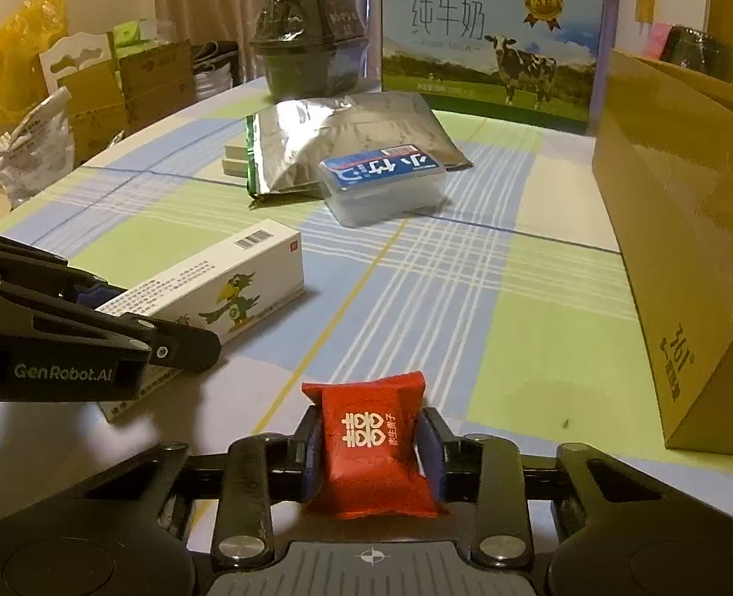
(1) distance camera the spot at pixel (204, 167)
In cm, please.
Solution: 40.9
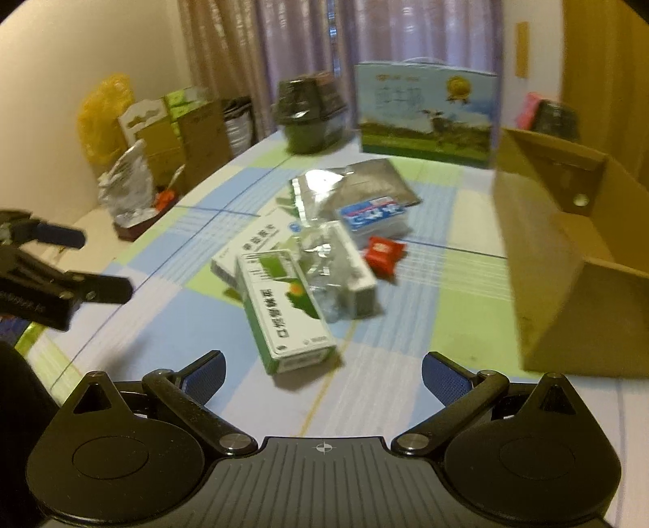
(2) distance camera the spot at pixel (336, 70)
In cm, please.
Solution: 127.7
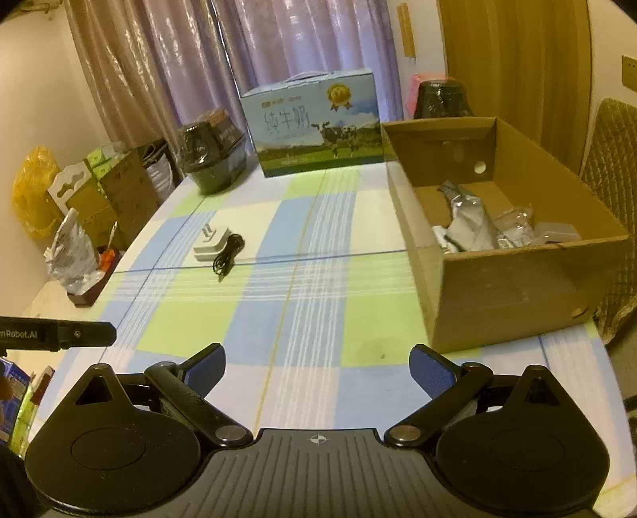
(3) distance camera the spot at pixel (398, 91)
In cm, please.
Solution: 126.2
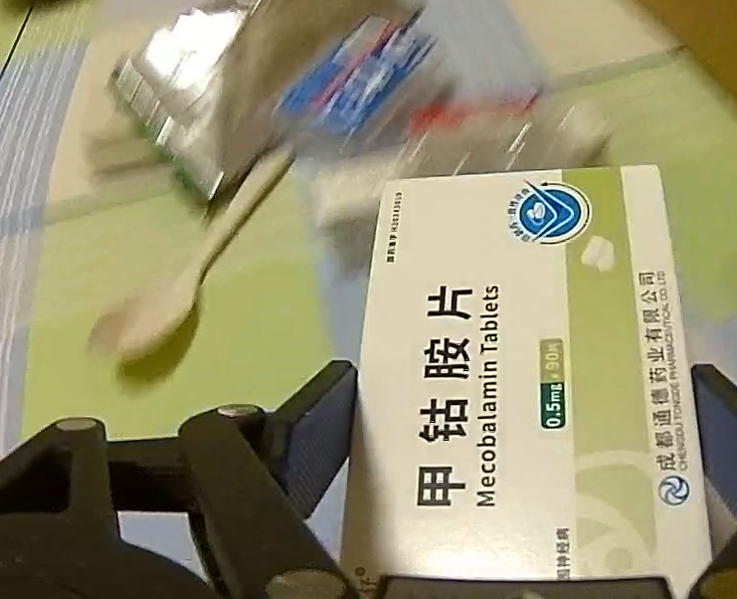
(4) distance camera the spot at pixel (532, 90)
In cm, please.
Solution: 38.4
